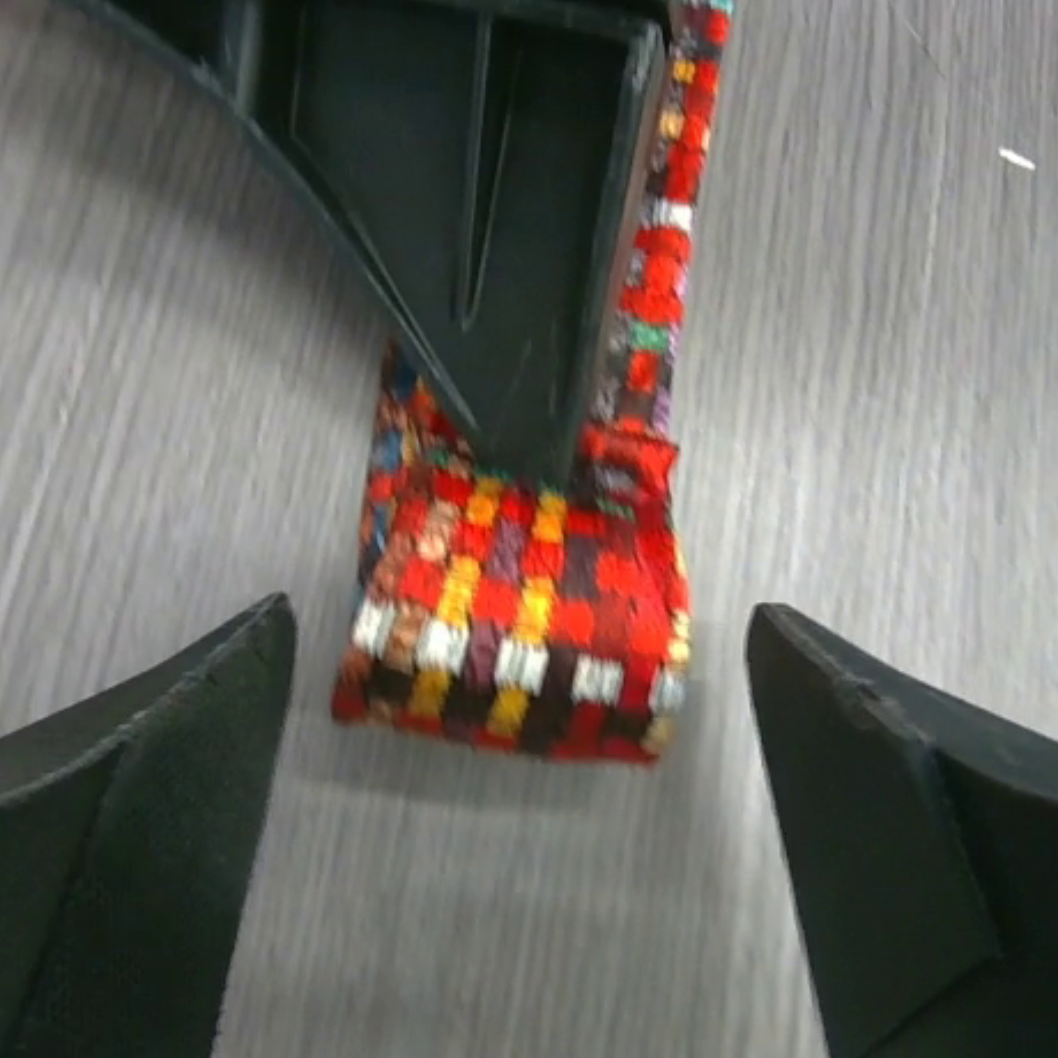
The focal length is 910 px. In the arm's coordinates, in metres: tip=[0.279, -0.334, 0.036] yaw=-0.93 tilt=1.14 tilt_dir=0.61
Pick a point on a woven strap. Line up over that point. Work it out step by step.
Woven strap: pixel (516, 610)
Spot straight below the gripper: (531, 621)
Offset right in the image: about -0.004 m
Offset up in the image: about -0.002 m
Image right, in the arm's axes = (cos(yaw), sin(yaw)) = (cos(-0.93), sin(-0.93)) = (0.598, -0.802)
Image up, in the arm's axes = (-sin(yaw), cos(yaw)) = (0.802, 0.598)
Move = offset right * image right + offset up * image up = -0.004 * (0.598, -0.802) + (-0.002) * (0.802, 0.598) = (-0.004, 0.002) m
Goal = tip + move = (0.279, -0.334) + (-0.004, 0.002) = (0.275, -0.332) m
Distance to move = sqrt((-0.004)^2 + 0.002^2) = 0.004 m
Lined up before the move (within 0.02 m)? 0.004 < 0.02, so yes
